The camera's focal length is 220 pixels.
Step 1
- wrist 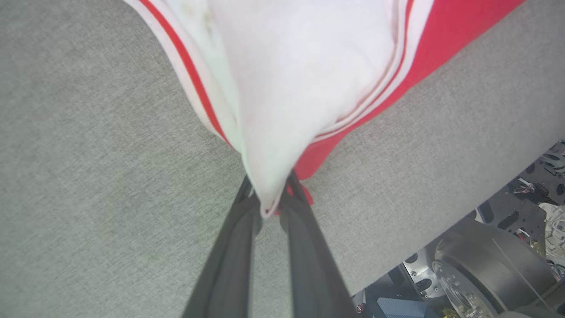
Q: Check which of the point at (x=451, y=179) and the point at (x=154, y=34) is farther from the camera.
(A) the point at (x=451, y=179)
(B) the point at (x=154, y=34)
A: (A) the point at (x=451, y=179)
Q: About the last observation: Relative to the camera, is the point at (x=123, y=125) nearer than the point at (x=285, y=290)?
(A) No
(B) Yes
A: (B) Yes
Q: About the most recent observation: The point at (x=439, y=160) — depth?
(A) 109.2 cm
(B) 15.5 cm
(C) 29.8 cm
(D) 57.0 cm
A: (B) 15.5 cm
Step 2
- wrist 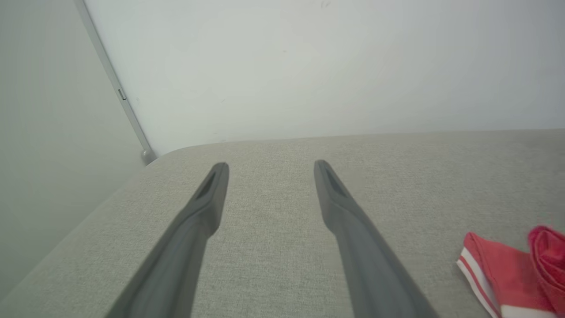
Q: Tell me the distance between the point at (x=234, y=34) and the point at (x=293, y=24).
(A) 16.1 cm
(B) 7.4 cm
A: (A) 16.1 cm
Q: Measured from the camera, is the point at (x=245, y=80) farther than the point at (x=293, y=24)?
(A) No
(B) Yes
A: (B) Yes
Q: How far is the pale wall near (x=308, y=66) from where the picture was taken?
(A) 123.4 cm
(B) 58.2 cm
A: (B) 58.2 cm
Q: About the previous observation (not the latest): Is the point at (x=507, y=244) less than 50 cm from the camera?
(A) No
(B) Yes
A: (B) Yes
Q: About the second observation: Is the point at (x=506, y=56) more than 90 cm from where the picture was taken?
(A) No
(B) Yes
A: (A) No
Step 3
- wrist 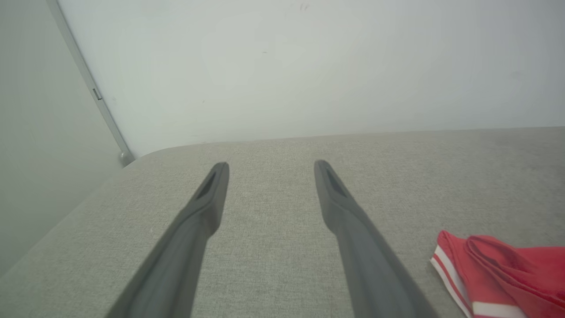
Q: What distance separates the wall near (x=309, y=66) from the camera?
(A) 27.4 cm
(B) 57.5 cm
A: (B) 57.5 cm
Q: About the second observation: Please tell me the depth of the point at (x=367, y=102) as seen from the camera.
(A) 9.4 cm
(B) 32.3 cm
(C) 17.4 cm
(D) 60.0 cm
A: (D) 60.0 cm
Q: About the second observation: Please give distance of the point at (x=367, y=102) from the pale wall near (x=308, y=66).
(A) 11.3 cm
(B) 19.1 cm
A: (B) 19.1 cm
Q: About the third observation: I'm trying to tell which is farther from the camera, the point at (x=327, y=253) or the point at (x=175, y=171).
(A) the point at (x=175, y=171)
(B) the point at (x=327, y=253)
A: (A) the point at (x=175, y=171)
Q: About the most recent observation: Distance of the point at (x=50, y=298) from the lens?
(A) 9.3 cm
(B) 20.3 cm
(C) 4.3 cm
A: (B) 20.3 cm
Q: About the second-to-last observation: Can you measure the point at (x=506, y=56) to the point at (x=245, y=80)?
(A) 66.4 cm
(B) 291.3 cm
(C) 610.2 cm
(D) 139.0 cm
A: (A) 66.4 cm
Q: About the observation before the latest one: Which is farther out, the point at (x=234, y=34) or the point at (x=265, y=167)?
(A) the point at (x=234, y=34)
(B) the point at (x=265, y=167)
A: (A) the point at (x=234, y=34)
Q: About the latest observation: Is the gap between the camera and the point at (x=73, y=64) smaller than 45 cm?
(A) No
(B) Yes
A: (A) No
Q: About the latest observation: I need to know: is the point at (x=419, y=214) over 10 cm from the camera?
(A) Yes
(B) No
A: (A) Yes
